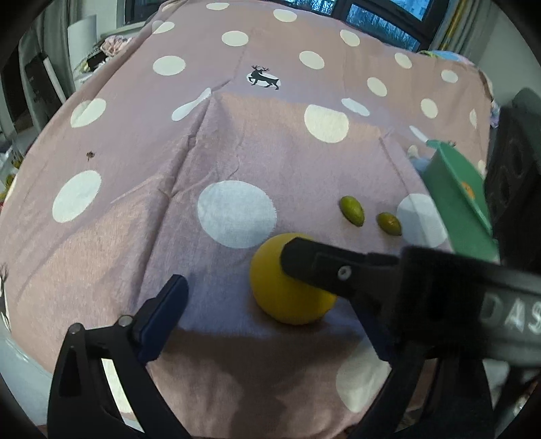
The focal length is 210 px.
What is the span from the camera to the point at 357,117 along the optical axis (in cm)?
33.0

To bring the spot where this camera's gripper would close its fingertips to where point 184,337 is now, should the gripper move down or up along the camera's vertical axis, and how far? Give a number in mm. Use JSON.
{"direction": "down", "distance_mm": 31}

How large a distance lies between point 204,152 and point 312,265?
0.519 feet

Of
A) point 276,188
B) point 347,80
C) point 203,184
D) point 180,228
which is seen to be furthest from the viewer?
point 347,80

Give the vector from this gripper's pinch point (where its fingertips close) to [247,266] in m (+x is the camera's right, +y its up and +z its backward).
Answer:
(-0.017, 0.003, -0.014)

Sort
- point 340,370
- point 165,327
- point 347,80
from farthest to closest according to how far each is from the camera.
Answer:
point 347,80 → point 340,370 → point 165,327

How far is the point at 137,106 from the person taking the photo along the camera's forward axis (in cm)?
22.8

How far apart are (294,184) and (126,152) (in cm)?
19.1

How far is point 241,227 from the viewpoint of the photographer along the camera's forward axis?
16.2 centimetres

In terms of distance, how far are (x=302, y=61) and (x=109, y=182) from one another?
479 millimetres

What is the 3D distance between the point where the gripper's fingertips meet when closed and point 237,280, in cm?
2.4

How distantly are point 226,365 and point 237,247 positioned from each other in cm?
8.4

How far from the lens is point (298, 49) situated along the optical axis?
0.385 metres

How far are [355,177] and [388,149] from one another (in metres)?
0.086

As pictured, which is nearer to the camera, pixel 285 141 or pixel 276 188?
pixel 276 188

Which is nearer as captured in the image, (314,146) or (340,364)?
(340,364)

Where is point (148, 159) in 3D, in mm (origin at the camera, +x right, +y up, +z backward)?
(-119, 60, -170)

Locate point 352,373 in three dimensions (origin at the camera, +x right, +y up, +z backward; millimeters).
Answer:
(51, -95, -97)

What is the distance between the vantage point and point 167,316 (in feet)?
0.266

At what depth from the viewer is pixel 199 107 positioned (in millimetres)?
203

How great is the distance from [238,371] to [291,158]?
0.204m

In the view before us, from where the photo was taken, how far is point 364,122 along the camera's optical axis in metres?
0.266

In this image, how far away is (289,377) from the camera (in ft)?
0.308

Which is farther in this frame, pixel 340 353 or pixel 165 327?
pixel 340 353

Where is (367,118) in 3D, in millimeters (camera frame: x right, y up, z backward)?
(190, 203, -341)

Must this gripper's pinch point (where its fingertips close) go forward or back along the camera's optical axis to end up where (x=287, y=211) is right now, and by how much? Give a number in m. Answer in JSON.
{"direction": "forward", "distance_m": 0.051}

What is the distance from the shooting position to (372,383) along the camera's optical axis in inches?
3.71
